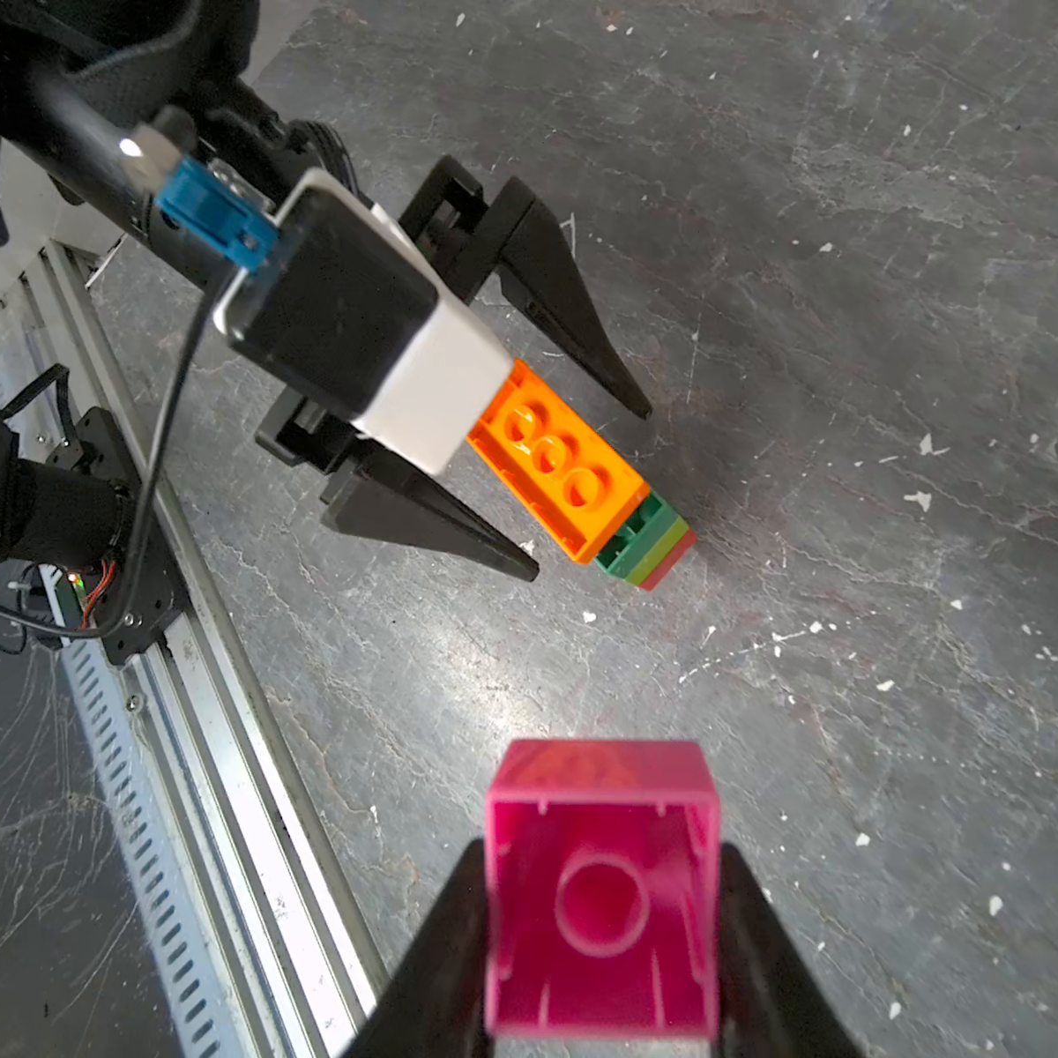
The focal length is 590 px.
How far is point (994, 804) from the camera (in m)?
0.242
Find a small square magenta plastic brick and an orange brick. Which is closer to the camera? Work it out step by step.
Small square magenta plastic brick: pixel (599, 813), depth ≈ 8.5 cm
Orange brick: pixel (546, 453), depth ≈ 19.4 cm
Compare the depths: 8.5 < 19.4
Closer to the camera: small square magenta plastic brick
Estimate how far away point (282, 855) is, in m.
0.347
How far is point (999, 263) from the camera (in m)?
0.281
